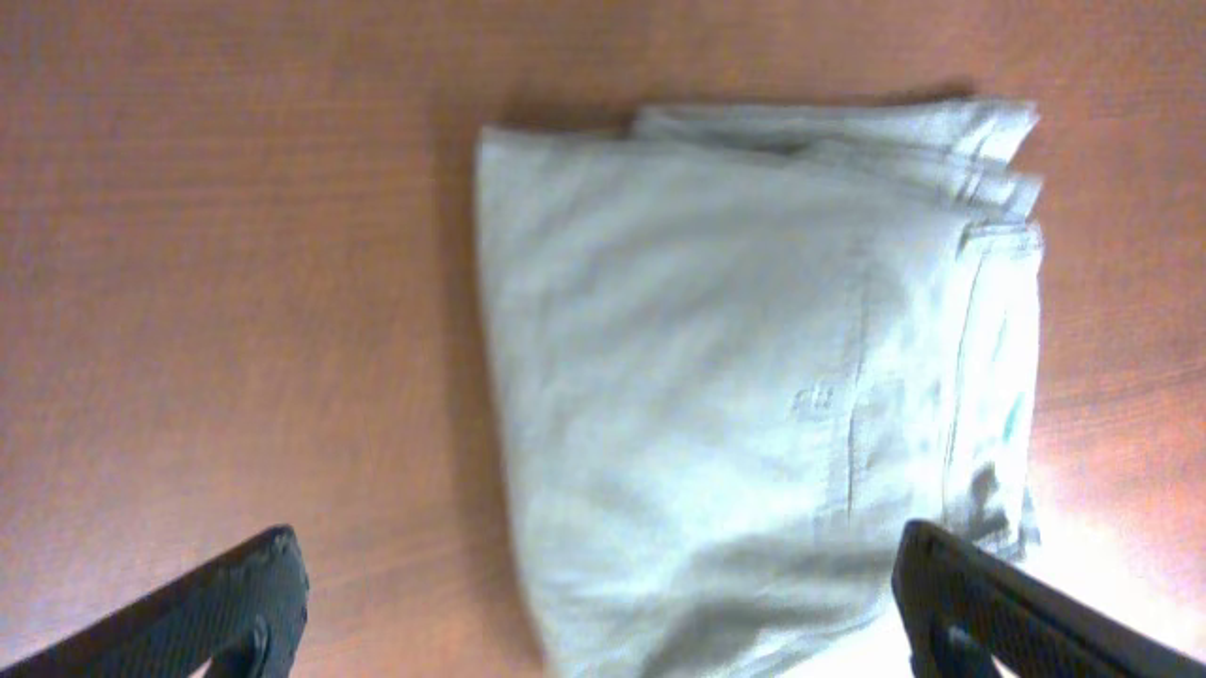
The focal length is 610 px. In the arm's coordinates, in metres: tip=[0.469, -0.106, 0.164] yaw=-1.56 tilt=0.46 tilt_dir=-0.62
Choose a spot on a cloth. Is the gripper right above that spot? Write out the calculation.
Cloth: pixel (760, 262)
Going straight down, the gripper lands at: (493, 388)
Offset right in the picture ≈ 0.115 m
Offset up in the picture ≈ 0.052 m
Picture right, in the arm's axes = (cos(yaw), sin(yaw)) = (cos(-1.56), sin(-1.56)) = (0.011, -1.000)
Picture up, in the arm's axes = (-sin(yaw), cos(yaw)) = (1.000, 0.011)
Move = offset right · picture right + offset up · picture up = 0.115 · (0.011, -1.000) + 0.052 · (1.000, 0.011) = (0.053, -0.114) m
Goal = tip + move = (0.469, -0.106) + (0.053, -0.114) = (0.522, -0.220) m
Length of the move = √(0.053² + (-0.114)²) = 0.126 m
Lined up (within 0.02 m)? 0.126 ≥ 0.02, so no
